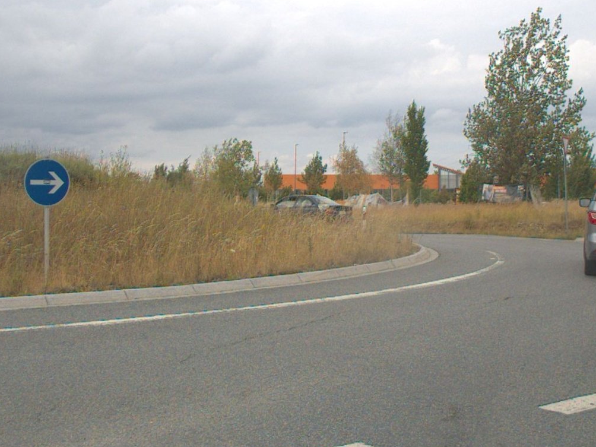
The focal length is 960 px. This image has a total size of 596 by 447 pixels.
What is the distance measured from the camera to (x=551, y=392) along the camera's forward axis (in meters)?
6.71

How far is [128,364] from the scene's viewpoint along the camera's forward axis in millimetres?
7588

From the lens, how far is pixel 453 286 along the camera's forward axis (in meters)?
13.2

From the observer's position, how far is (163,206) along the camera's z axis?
19.6m

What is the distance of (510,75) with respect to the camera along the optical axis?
52375 mm

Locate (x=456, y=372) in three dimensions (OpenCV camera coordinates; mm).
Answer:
(1189, 1066, 7310)

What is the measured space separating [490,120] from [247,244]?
37.6m

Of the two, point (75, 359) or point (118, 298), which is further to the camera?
point (118, 298)

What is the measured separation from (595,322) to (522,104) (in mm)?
43254

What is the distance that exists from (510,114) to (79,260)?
4080cm

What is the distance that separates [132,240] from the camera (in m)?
15.4

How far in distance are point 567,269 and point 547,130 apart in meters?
36.3

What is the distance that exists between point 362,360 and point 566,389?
1.67 metres

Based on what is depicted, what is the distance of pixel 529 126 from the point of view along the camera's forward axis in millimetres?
50755

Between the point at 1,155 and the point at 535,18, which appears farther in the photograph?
the point at 535,18

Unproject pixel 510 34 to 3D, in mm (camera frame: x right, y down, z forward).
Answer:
(11627, -9885, 52207)

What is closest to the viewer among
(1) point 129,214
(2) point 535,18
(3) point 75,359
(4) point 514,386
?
(4) point 514,386

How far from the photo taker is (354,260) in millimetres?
15564

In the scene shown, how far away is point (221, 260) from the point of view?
14.0 m

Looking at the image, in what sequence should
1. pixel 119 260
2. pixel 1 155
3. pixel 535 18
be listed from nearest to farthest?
1. pixel 119 260
2. pixel 1 155
3. pixel 535 18

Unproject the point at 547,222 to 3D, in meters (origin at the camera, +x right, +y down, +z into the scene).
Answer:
(10.12, -0.03, 39.13)

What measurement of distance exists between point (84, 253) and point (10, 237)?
3.63 feet
